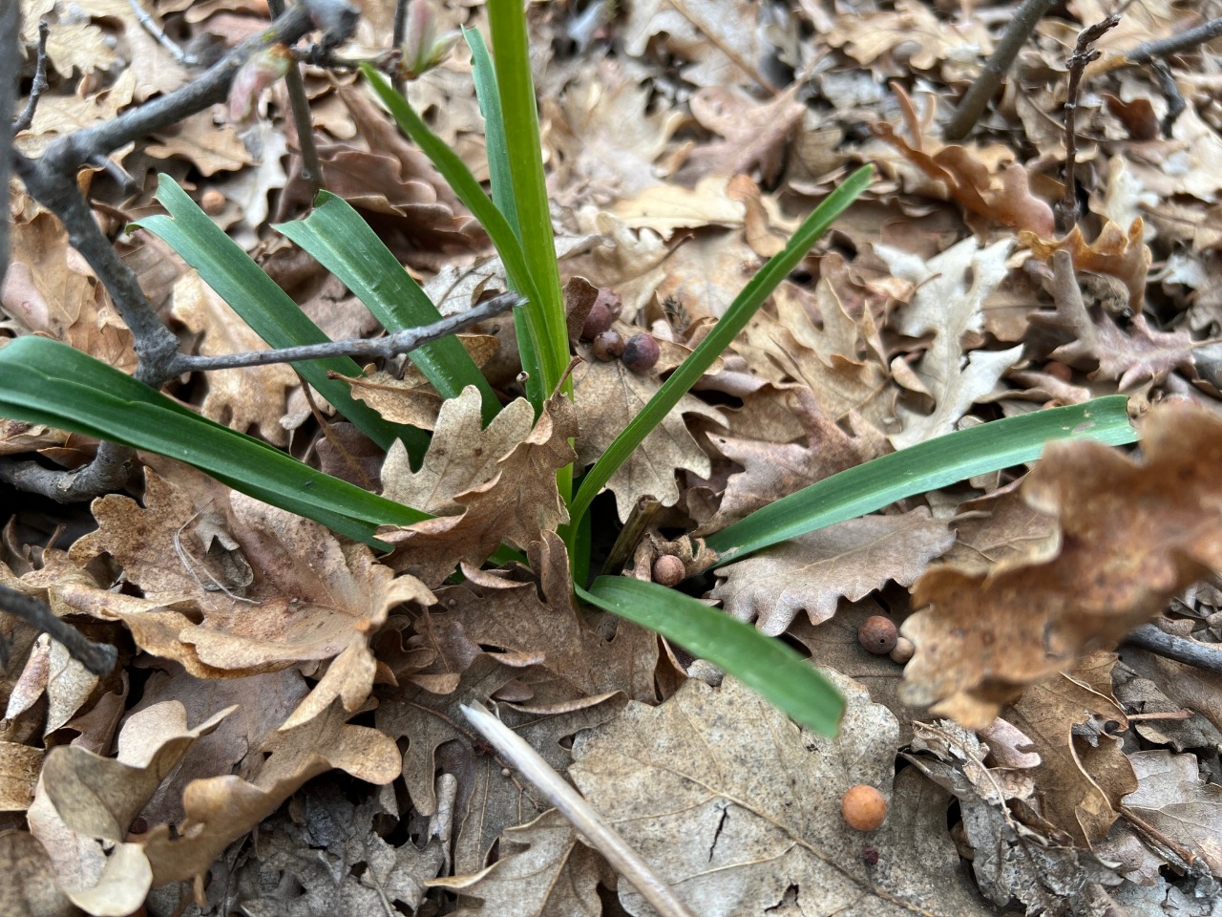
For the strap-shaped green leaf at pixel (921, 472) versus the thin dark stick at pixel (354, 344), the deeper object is the strap-shaped green leaf.
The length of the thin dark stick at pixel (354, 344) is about 3in.
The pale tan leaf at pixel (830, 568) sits 10in from the camera.
